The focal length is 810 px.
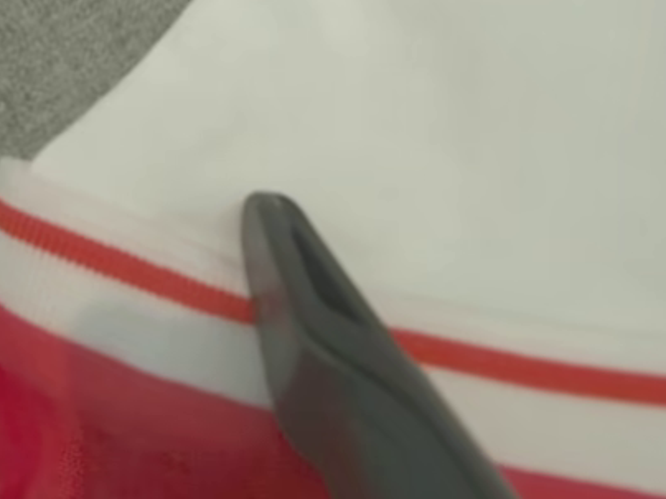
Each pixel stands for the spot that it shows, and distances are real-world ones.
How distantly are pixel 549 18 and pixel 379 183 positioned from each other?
0.113ft

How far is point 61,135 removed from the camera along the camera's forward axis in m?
0.113

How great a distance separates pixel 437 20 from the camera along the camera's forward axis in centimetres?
12.6

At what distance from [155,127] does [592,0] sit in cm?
6.5

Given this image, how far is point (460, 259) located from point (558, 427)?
0.023m

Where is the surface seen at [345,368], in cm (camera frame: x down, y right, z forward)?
(1.1, 0.1, 8.1)

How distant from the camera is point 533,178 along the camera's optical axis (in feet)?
0.419

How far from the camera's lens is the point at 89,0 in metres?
0.120

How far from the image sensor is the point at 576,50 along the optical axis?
12.8cm

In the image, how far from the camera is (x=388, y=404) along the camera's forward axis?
3.05 inches

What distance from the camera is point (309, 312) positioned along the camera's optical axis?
3.42 inches

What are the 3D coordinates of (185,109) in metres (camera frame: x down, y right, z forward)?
(-0.020, -0.020, 0.116)

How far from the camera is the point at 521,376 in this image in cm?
11.1

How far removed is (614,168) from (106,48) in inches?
2.87

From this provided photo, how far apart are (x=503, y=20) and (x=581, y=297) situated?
0.134 ft

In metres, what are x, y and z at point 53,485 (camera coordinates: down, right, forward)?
(0.030, -0.034, 0.098)

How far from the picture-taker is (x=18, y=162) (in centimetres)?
10.9
